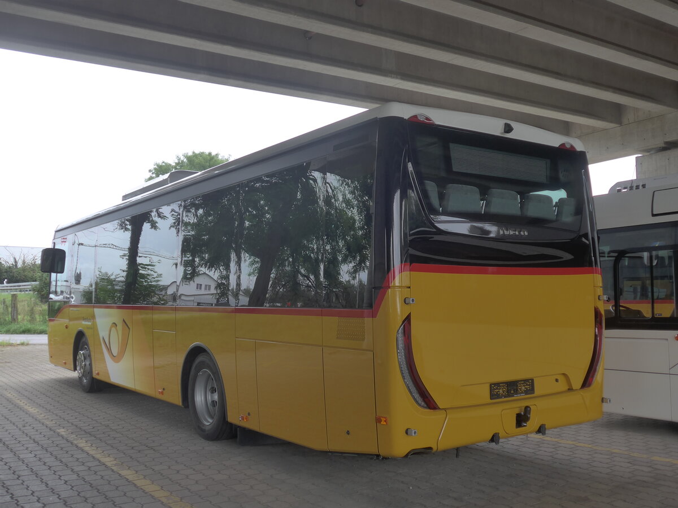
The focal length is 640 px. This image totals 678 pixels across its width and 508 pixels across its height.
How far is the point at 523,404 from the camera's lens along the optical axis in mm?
5594

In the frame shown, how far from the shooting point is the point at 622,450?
7.21 m

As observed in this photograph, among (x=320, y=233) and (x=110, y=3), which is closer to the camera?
(x=320, y=233)

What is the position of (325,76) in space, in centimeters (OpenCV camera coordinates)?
(-33, -440, 1591)

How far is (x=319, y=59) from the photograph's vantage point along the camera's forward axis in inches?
542

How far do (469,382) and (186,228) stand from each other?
446 cm

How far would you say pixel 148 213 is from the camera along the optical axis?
9406mm

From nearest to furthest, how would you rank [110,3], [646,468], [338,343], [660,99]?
[338,343]
[646,468]
[110,3]
[660,99]

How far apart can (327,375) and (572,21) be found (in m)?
10.3

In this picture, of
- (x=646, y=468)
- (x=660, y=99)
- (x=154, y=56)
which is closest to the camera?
(x=646, y=468)

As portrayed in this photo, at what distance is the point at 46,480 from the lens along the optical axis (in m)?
6.10

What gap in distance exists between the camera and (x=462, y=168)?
5.49m

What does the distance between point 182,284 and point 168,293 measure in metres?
0.46

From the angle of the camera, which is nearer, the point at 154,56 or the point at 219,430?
the point at 219,430

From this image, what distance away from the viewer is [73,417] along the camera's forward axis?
927 cm

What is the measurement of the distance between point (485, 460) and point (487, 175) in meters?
3.04

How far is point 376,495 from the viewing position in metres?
5.55

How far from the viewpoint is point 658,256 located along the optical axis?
8070 mm

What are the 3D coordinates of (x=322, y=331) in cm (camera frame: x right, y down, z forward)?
(-14, 67, 555)

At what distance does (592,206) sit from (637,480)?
8.59 feet

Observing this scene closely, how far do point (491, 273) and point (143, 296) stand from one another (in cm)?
559

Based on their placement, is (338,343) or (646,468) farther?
(646,468)

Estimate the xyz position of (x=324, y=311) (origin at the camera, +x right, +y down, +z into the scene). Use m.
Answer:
(-0.12, 0.50, 5.55)
